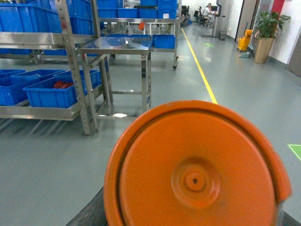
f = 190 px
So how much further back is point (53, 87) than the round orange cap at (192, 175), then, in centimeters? about 173 centimetres
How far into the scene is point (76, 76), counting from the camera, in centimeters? about 147 centimetres
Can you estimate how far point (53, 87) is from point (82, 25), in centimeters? about 65 centimetres
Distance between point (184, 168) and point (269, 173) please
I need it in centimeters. about 3 centimetres
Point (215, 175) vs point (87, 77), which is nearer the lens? point (215, 175)
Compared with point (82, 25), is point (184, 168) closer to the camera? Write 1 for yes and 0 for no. 1
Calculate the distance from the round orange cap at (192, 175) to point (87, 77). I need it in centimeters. about 161 centimetres
